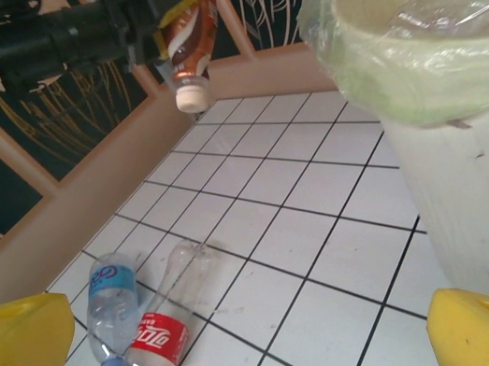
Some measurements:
Q: Is the width of the red label greater than 3 inches?
A: Nope
Q: What displacement of the red label @ column 163, row 334, in camera-frame left/right, up/down and forward/back, would make it coincide with the bottle @ column 154, row 353? In inches, please.
A: left by 0.3; down by 0.6; back by 0.5
